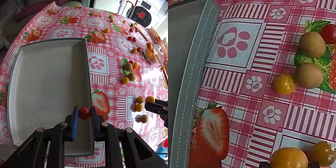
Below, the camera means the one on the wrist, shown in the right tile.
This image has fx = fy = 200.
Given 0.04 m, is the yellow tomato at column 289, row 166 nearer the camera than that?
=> nope
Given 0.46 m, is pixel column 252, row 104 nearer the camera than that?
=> yep
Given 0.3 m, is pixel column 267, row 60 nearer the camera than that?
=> yep
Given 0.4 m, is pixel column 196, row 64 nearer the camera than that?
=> yep
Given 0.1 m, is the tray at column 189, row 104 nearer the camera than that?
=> nope
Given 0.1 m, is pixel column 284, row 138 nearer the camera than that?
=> nope
